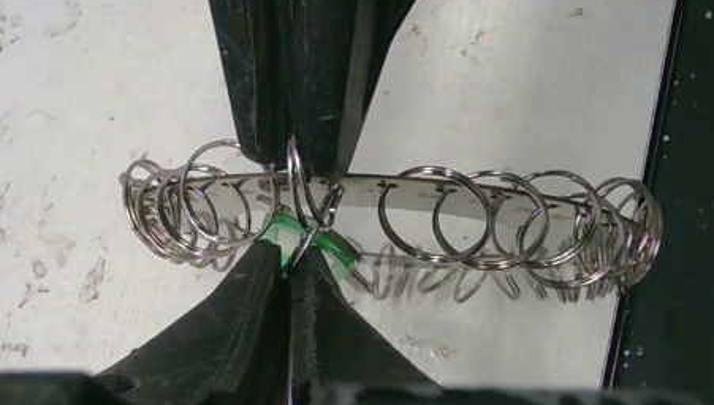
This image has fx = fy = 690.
**Question:** At what distance from the camera does the spot at [499, 30] appear? Measure in centimeters.
**Answer:** 30.9

**Question:** How far away does the spot at [0, 67] sit from the point where this was shot? Measure in centimeters.
**Answer:** 36.9

**Question:** Could you estimate how far the spot at [482, 79] is from the camera? Measure in centimeters.
**Answer:** 30.5

**Question:** Please tell me the depth of the spot at [92, 152] as seen from the camera. Measure in centimeters.
**Answer:** 34.0

**Question:** What's the depth to the spot at [91, 52]? Measure in centimeters.
**Answer:** 35.8

**Question:** i need the depth for the spot at [350, 314]
Measure in centimeters.
**Answer:** 10.1

**Question:** Find the depth of the spot at [396, 19]. Measure in centimeters.
**Answer:** 12.3

**Question:** Estimate how far the spot at [0, 67] lies from the spot at [482, 79] in the physical scene. Measure in centimeters.
**Answer:** 26.4

